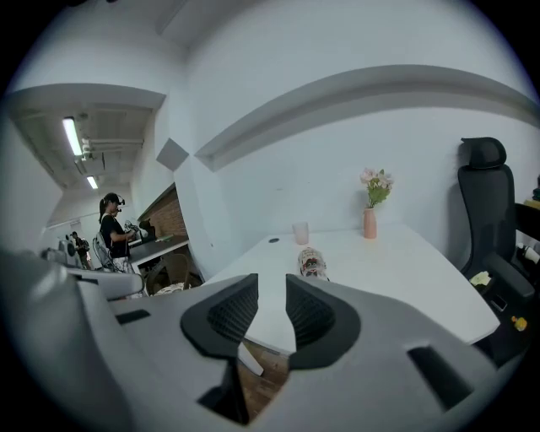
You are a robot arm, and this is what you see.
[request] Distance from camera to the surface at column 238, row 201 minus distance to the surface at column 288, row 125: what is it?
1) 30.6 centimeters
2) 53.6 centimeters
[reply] 1
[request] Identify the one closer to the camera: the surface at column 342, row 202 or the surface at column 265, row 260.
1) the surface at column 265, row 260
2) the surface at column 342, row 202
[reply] 1
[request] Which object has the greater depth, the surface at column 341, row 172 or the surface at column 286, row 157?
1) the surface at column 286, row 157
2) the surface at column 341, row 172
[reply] 1
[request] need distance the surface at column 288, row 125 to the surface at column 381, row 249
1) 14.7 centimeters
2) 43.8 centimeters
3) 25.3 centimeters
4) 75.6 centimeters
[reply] 4
